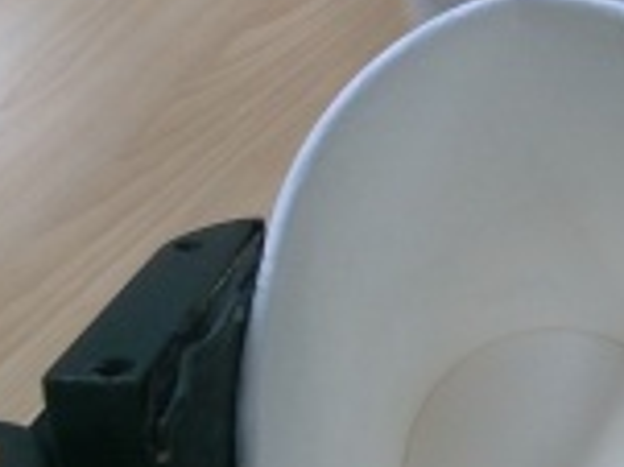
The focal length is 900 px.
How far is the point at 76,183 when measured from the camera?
0.976ft

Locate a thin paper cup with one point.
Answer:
(559, 402)

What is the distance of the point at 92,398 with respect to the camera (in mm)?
73

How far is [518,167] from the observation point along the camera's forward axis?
0.11 meters

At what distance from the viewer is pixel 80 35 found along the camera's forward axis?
33.7cm

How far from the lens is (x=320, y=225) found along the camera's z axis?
0.318 ft

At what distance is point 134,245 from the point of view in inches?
10.91

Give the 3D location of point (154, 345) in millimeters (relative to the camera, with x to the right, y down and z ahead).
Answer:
(-12, 9, 77)

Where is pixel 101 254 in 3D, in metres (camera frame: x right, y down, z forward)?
(-0.060, 0.007, 0.279)

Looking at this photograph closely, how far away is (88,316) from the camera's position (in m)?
0.27

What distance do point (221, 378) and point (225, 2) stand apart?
0.26m

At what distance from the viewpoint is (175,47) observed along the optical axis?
1.050ft

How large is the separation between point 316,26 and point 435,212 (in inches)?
8.24

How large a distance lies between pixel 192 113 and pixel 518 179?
20.3 cm
